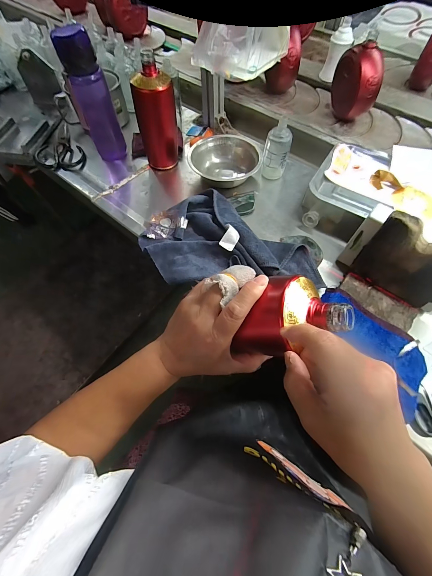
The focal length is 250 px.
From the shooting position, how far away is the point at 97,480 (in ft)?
0.63

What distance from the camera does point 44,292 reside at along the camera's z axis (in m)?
1.09

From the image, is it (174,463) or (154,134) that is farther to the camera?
(154,134)

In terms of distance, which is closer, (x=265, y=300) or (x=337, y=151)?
(x=265, y=300)

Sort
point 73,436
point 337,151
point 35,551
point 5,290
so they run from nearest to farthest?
point 35,551, point 73,436, point 337,151, point 5,290

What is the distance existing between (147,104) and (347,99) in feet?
1.56

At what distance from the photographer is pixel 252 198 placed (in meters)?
0.55

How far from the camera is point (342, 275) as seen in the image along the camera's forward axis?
0.46 metres

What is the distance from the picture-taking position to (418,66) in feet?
2.24

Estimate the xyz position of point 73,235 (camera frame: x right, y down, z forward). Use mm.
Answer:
(-679, -251, 1193)

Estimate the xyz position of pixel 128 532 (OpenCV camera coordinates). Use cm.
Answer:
(-5.5, 15.3, 15.6)

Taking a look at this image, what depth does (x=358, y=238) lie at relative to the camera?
1.383 ft

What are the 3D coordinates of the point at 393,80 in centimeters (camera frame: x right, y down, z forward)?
(53.5, -62.5, 75.4)

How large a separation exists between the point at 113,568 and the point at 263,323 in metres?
0.18

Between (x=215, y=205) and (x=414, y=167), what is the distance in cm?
43.1

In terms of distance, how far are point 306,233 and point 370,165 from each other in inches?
8.43

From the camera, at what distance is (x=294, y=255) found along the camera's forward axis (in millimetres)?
471

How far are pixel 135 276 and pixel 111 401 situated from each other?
0.92 metres

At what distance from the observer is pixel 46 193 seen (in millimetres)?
1155

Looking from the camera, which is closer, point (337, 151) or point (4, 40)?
point (337, 151)

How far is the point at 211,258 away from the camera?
1.557 feet

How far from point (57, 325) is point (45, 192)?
62.5 centimetres

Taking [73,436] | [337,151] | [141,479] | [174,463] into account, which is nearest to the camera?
[141,479]
